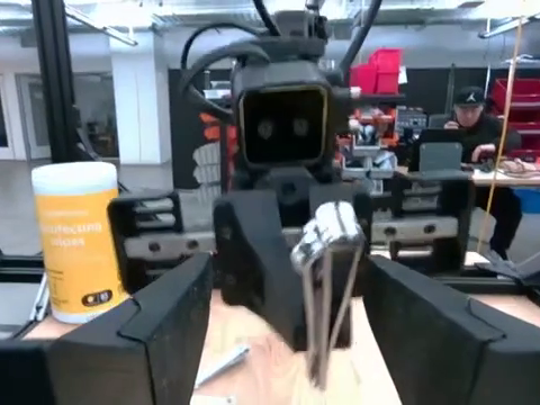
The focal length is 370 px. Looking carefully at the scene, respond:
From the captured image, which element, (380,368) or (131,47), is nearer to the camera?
(380,368)

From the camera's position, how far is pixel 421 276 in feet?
0.285

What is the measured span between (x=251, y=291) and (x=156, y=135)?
544.3 centimetres

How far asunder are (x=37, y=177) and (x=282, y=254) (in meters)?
0.429

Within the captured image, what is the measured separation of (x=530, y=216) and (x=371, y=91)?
8.930 feet

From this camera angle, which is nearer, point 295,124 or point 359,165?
point 295,124

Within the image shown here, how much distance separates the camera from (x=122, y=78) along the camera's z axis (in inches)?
199.36

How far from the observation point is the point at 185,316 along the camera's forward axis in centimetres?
7.6

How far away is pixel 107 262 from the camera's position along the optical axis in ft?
1.599

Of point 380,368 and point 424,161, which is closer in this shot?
point 380,368

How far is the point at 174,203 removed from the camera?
0.187m

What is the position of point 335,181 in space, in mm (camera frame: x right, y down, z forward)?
(36, -12, 205)

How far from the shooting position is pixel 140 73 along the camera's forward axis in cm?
507.5

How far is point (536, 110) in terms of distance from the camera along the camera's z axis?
13.874 feet

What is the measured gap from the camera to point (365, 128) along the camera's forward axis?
6.876 feet

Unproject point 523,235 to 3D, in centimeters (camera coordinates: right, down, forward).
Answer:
(218.4, 28.7, 323.9)

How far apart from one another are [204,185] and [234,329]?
2.319 m
